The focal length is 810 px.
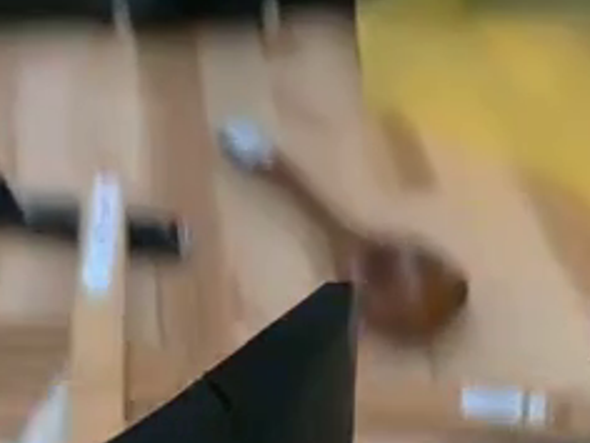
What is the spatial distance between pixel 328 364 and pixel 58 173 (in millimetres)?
438

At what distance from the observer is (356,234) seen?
45.2cm

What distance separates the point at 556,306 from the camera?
0.421 m

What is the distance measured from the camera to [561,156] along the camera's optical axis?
19.73 inches

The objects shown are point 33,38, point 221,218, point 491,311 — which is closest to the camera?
point 491,311

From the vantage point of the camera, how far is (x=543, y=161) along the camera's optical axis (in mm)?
502

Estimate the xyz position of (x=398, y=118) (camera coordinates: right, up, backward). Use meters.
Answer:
(0.071, 0.070, -0.543)

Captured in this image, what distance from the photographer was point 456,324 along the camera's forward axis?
41.3 cm

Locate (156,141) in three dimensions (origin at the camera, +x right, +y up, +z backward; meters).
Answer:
(-0.084, 0.050, -0.520)

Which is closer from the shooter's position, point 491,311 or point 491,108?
point 491,311

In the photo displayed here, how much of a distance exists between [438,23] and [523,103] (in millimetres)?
112

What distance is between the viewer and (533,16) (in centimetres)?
63.2

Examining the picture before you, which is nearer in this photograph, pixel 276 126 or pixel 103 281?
pixel 103 281

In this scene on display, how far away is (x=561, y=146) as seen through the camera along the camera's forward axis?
19.85 inches

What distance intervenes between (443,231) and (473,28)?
0.229 m

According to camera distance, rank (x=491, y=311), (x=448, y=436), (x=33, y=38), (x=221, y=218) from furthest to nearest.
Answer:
(x=33, y=38) > (x=221, y=218) > (x=491, y=311) > (x=448, y=436)

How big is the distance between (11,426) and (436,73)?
1.012 ft

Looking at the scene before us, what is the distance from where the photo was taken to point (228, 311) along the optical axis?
1.378 feet

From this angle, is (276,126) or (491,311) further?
(276,126)

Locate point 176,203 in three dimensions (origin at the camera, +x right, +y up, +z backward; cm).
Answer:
(-6.6, 1.1, -47.9)

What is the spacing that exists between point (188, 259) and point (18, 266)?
0.085m

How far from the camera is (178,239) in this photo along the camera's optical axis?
0.456m

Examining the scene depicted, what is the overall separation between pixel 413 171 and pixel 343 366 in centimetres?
42.2
